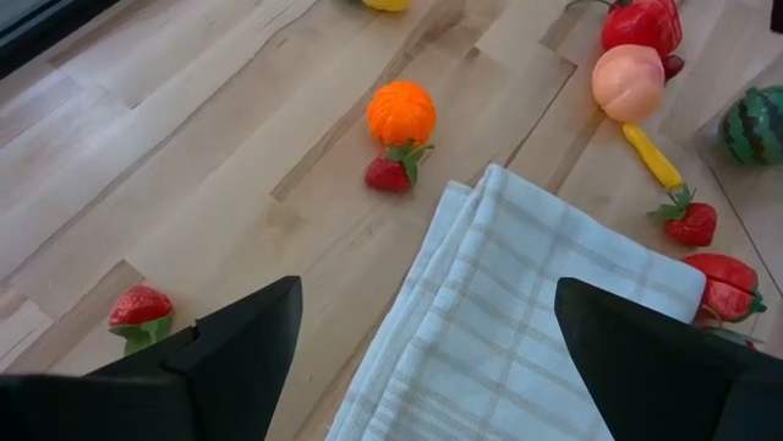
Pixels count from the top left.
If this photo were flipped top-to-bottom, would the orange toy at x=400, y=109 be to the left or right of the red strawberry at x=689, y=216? left
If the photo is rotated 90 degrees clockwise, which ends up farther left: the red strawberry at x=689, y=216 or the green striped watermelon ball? the red strawberry
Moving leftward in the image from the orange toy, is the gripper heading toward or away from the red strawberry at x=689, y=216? away from
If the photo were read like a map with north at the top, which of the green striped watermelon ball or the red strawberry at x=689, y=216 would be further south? the red strawberry
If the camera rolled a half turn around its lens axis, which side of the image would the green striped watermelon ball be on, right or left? left
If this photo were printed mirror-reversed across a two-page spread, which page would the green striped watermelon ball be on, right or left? left
